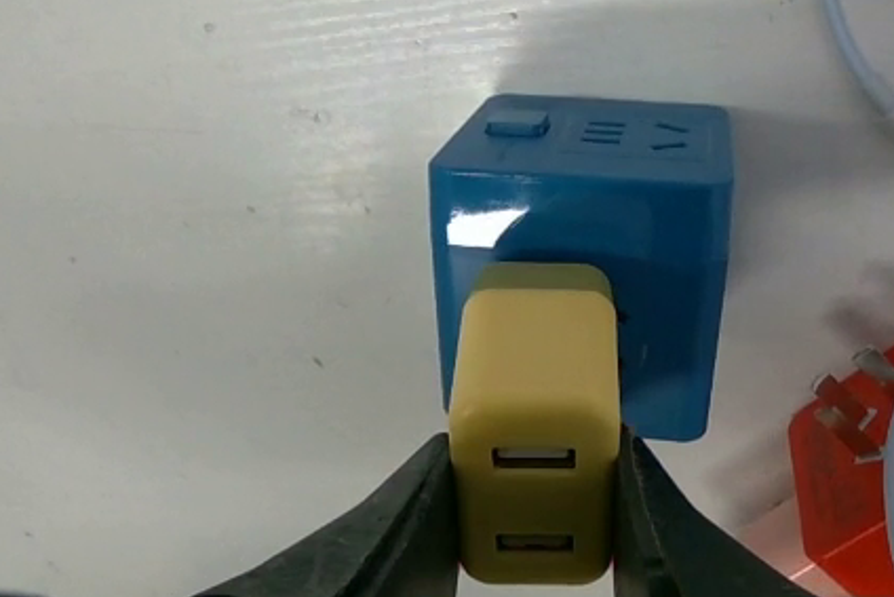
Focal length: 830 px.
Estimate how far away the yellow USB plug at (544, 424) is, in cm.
12.8
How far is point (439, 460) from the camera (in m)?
0.13
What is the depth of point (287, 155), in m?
0.22
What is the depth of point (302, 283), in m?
0.24
